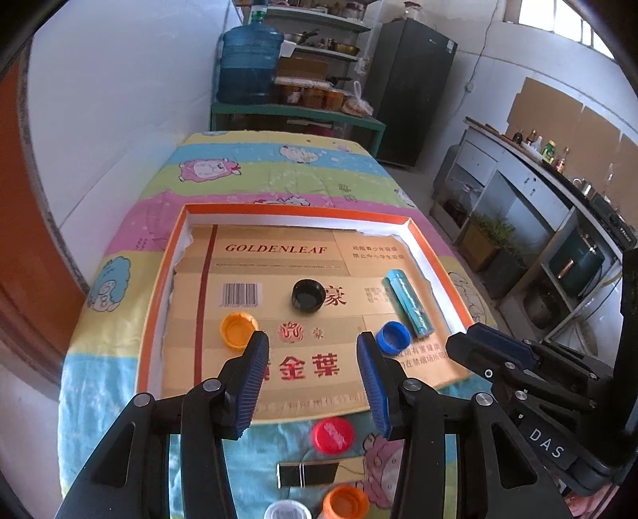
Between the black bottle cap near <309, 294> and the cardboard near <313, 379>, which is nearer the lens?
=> The cardboard
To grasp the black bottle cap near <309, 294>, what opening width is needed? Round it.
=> 3 cm
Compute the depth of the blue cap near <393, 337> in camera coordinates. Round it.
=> 22 cm
